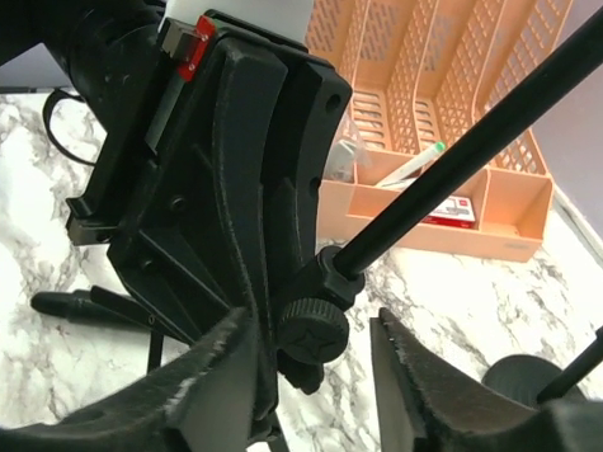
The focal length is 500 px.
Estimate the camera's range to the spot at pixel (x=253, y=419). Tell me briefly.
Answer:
17.7 cm or so.
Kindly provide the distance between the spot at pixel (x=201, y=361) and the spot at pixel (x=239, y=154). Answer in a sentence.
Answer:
I get 7.9 cm.
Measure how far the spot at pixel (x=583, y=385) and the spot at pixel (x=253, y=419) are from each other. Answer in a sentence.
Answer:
It comes to 46.5 cm.
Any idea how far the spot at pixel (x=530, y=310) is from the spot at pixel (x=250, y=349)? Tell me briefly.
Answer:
About 51.7 cm.
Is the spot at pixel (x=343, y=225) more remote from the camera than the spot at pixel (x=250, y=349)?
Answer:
yes
